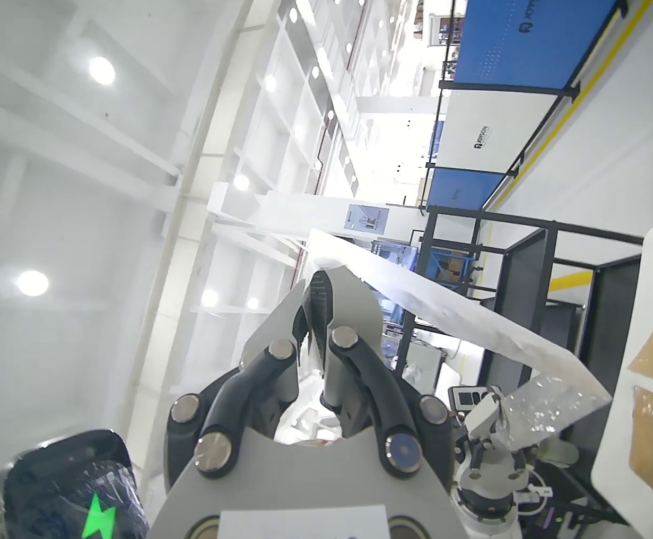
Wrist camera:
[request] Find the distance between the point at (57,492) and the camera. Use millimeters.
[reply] Close to 248 millimeters.
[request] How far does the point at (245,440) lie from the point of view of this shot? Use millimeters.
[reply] The depth is 61 millimeters.
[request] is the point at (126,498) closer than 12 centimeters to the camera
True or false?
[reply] false
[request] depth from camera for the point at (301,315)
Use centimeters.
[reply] I'd estimate 10.0 centimeters.
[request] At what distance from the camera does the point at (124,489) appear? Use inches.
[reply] Around 12.1 inches.
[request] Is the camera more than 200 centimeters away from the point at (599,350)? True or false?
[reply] false
